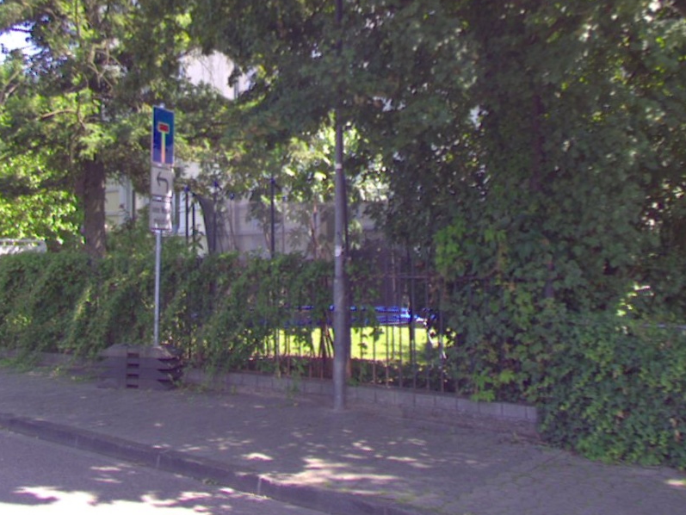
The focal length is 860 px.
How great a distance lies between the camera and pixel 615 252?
284 inches

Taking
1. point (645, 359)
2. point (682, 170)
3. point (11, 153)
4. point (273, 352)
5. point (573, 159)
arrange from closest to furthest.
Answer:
1. point (645, 359)
2. point (573, 159)
3. point (682, 170)
4. point (273, 352)
5. point (11, 153)

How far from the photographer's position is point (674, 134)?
23.2 feet

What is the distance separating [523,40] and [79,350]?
6146 mm

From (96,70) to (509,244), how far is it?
7.61 m

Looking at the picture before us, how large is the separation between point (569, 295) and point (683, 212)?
1423 mm

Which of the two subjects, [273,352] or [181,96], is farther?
[181,96]

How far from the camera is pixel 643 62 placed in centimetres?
746

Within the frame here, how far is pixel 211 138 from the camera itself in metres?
14.0

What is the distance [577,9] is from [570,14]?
0.15m

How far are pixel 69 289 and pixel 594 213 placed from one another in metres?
6.46

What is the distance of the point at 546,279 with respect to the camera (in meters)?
6.99

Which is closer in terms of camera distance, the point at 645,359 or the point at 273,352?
the point at 645,359

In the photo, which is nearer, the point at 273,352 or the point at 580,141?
the point at 580,141

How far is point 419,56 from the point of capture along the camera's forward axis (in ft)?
23.5

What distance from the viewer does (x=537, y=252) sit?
7106 millimetres

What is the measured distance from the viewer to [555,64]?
6385 millimetres

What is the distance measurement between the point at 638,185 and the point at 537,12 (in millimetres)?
1439

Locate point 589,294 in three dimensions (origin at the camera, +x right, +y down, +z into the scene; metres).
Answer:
(1.97, 0.28, 7.20)

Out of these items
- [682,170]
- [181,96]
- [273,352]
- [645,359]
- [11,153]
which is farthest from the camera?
[181,96]

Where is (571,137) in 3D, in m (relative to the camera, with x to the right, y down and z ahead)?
(1.72, -0.90, 6.74)

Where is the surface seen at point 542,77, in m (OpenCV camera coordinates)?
(1.49, -1.32, 6.60)

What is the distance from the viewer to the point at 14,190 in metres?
15.4
